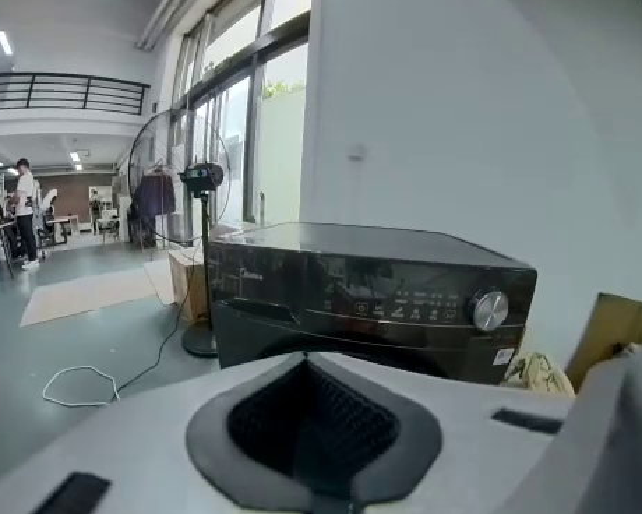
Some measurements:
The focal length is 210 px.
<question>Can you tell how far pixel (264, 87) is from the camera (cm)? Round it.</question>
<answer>176</answer>
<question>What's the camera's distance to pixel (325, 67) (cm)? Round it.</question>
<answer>107</answer>
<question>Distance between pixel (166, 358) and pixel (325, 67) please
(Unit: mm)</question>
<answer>2094</answer>
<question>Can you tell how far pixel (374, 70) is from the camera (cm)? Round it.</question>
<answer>94</answer>
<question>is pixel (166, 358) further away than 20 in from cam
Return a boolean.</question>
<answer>True</answer>
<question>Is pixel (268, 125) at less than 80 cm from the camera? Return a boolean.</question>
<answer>False</answer>
